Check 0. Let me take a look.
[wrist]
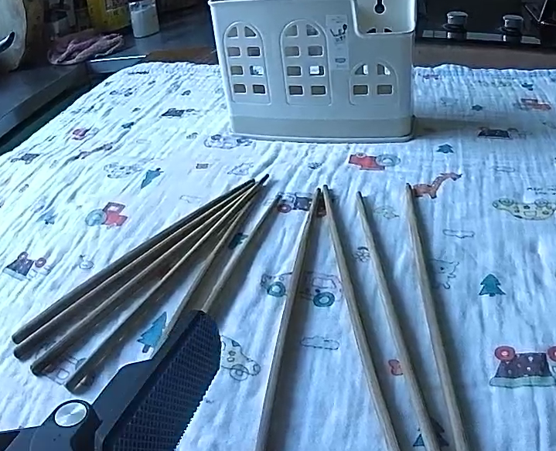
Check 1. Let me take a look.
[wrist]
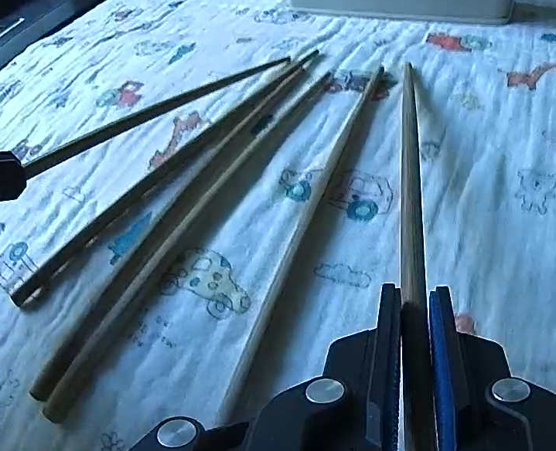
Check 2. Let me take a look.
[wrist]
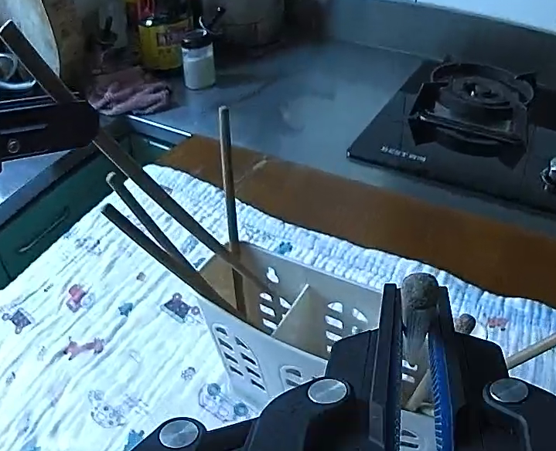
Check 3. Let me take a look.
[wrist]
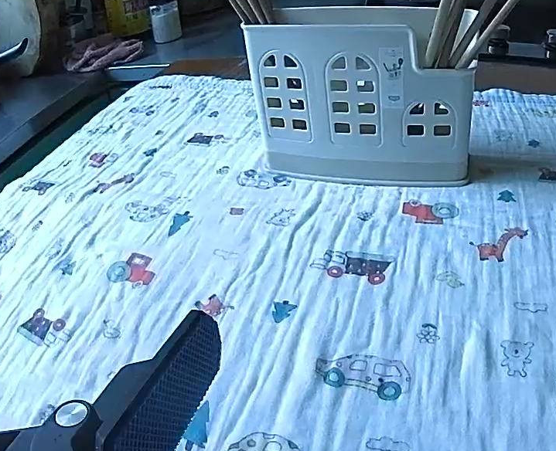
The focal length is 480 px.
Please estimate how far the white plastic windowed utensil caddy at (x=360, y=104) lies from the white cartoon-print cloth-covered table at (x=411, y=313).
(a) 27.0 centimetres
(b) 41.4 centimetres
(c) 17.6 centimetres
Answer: (c) 17.6 centimetres
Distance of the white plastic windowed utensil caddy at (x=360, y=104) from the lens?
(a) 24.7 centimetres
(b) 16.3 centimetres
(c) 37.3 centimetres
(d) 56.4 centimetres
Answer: (c) 37.3 centimetres
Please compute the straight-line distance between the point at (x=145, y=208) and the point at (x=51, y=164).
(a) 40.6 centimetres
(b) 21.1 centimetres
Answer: (b) 21.1 centimetres
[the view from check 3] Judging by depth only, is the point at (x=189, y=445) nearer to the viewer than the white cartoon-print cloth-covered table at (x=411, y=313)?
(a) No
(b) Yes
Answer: (b) Yes
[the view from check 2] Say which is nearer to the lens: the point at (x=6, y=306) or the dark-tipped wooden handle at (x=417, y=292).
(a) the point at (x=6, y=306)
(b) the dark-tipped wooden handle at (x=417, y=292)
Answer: (b) the dark-tipped wooden handle at (x=417, y=292)
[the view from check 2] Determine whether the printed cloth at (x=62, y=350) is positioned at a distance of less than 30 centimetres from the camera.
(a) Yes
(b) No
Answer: (b) No
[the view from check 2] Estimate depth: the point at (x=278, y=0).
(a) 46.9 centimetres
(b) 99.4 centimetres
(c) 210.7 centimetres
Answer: (b) 99.4 centimetres
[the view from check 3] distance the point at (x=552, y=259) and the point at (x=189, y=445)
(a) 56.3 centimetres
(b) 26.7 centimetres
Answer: (b) 26.7 centimetres
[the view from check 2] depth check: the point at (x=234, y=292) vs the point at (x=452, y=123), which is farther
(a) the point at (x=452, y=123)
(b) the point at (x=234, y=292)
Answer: (a) the point at (x=452, y=123)
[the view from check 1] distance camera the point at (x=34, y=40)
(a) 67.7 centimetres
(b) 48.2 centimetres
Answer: (a) 67.7 centimetres
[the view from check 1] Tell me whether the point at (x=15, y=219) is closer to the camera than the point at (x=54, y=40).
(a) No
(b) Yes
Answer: (b) Yes
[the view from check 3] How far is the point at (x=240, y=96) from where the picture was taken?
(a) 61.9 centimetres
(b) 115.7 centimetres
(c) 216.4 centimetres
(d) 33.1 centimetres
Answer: (a) 61.9 centimetres
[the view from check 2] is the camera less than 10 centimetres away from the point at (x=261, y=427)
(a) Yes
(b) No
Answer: (a) Yes
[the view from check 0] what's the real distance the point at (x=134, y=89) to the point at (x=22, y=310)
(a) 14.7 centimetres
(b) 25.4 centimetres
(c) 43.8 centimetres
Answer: (c) 43.8 centimetres
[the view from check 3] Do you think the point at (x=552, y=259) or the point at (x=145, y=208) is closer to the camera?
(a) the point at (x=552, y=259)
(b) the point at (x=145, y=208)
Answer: (a) the point at (x=552, y=259)
